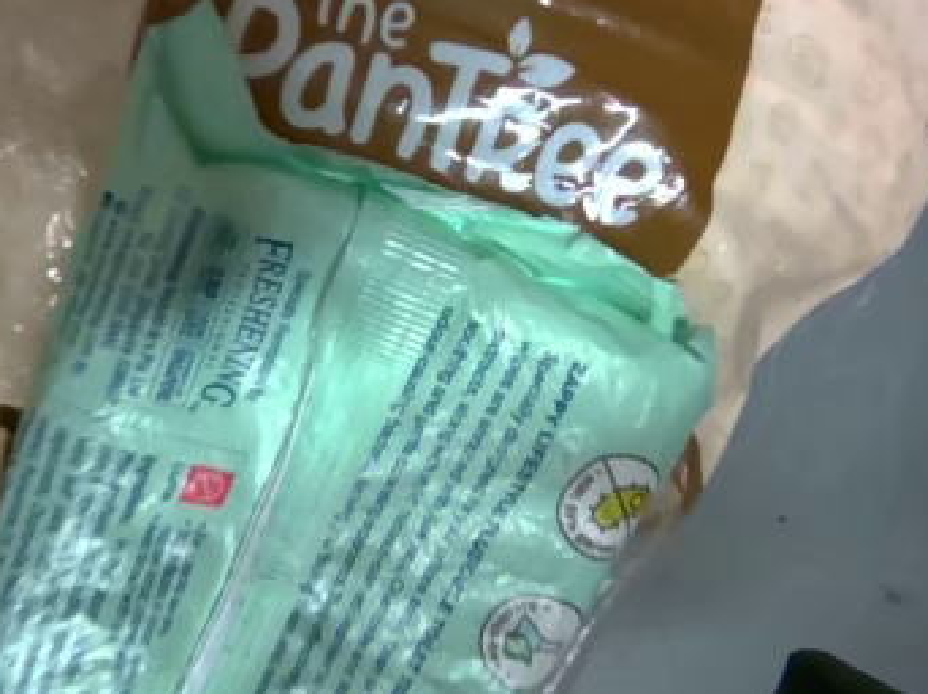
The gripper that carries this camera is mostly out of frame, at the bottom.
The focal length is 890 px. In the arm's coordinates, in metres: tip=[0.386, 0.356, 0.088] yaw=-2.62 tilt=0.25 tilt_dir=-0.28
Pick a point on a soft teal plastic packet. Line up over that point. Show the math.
Soft teal plastic packet: pixel (351, 445)
Where the gripper would land: (347, 633)
Error right in the image ≈ 0.000 m
Error up in the image ≈ 0.024 m
Image right, in the arm's axes = (cos(yaw), sin(yaw)) = (cos(-2.62), sin(-2.62)) = (-0.867, -0.498)
Image up, in the arm's axes = (-sin(yaw), cos(yaw)) = (0.498, -0.867)
Move = error right * image right + error up * image up = 0.000 * (-0.867, -0.498) + 0.024 * (0.498, -0.867) = (0.012, -0.021) m
Target = tip + move = (0.386, 0.356) + (0.012, -0.021) = (0.398, 0.335) m
Length of the move = sqrt(0.012^2 + (-0.021)^2) = 0.024 m
Lined up before moving (within 0.02 m)? 0.024 >= 0.02, so no
